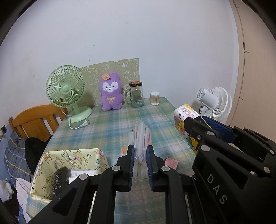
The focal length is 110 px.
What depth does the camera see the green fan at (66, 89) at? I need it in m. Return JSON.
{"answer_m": 0.394}

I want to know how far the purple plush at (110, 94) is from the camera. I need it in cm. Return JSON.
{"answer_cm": 56.6}

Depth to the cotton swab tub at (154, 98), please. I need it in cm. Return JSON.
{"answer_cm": 60.2}

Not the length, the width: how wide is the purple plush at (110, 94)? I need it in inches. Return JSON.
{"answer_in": 5.1}

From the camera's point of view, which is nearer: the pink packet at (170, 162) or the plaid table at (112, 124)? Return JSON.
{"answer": "pink packet"}

